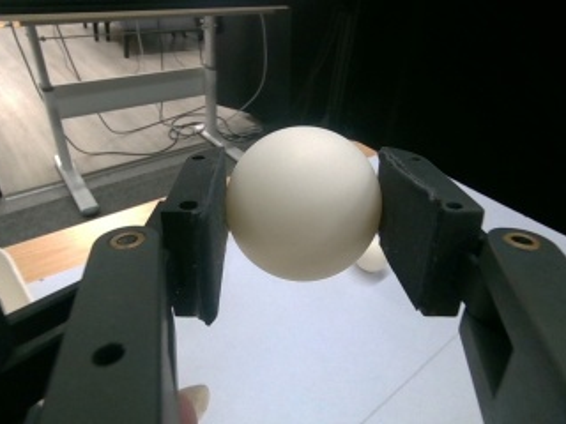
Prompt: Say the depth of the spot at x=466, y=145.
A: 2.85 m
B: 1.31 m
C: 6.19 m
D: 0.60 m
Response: B

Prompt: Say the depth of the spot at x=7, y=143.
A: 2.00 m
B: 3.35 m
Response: A

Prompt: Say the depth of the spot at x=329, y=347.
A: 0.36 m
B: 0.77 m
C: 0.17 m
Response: A

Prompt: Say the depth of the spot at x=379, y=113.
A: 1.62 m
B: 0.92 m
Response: A

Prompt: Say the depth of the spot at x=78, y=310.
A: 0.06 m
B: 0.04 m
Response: A

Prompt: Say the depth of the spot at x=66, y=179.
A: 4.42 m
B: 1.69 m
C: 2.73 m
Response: B

